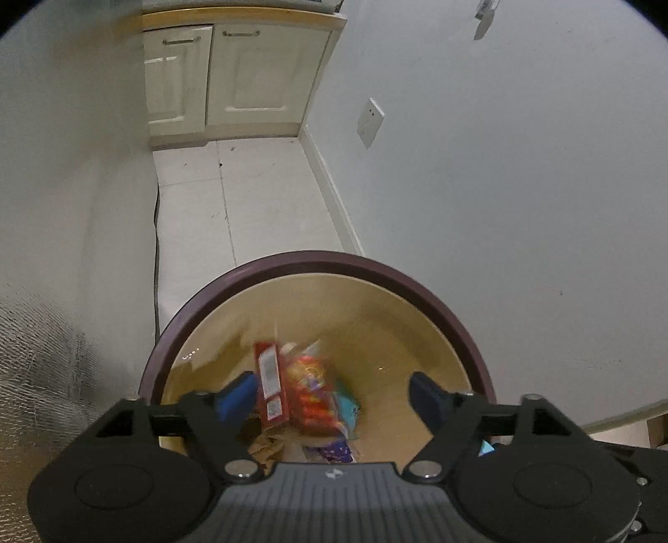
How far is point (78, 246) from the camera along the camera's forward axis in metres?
0.270

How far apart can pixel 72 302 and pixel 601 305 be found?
2.034 feet

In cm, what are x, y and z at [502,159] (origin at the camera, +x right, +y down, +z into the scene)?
(25.4, -21.8, 38.4)

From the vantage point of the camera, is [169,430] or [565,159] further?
[565,159]

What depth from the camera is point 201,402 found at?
96 mm

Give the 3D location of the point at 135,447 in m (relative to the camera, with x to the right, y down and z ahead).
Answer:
(-0.049, 0.035, 0.059)

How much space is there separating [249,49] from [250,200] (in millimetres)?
475

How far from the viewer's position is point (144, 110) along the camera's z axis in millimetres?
563

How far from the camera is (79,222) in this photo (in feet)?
0.893

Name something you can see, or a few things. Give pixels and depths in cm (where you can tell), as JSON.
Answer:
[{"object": "socket plate", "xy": [370, 122], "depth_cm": 65.7}, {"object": "tiled floor", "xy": [234, 217], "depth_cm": 82.6}, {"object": "red cigarette pack", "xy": [272, 389]}, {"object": "round trash bin", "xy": [317, 262], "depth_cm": 21.8}, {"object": "white wall", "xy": [501, 188], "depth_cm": 40.1}]

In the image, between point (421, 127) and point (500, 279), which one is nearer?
point (500, 279)

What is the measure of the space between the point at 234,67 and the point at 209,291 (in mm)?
878

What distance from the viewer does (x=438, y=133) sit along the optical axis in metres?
0.487

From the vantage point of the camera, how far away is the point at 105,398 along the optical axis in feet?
0.986

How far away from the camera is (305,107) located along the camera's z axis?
92.4 centimetres

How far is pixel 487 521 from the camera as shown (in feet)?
0.126

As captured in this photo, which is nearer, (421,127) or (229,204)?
(421,127)

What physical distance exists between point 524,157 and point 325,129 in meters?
0.690
